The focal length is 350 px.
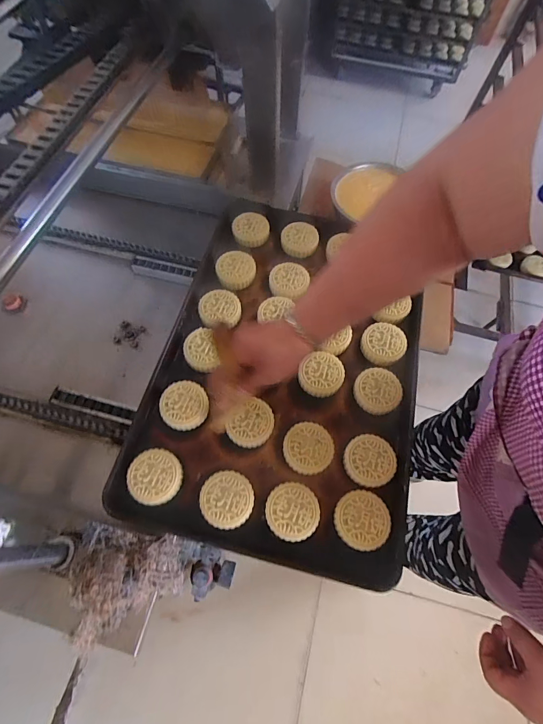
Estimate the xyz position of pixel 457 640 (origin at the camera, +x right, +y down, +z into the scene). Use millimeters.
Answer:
(521, 779, 980)

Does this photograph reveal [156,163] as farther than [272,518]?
Yes

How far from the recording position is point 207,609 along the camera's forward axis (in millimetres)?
1003

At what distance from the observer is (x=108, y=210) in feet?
2.535

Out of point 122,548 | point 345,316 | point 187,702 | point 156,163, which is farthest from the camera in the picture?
point 187,702

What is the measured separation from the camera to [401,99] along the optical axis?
7.489ft

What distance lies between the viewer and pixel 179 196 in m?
0.748

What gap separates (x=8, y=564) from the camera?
0.360 metres

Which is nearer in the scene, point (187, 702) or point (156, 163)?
point (156, 163)

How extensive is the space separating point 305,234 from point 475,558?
622mm

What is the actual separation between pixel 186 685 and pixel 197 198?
1.229m

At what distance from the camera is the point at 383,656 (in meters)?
0.956

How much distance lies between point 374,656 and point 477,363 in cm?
101.6

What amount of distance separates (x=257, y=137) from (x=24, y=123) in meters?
0.492

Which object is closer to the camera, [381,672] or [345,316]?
[345,316]

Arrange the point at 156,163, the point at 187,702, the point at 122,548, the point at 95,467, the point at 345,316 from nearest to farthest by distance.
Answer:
the point at 345,316 < the point at 122,548 < the point at 95,467 < the point at 156,163 < the point at 187,702

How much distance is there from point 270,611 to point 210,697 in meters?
0.246

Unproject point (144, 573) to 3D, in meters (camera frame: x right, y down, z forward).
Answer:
(-0.160, 0.267, 0.442)

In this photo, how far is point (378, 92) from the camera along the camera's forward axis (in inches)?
89.23

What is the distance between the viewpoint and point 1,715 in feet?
2.812

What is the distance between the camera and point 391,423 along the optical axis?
0.542 m

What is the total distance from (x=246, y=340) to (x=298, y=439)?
0.613ft

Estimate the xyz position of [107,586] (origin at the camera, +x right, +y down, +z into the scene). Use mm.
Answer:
(-196, 268, 419)
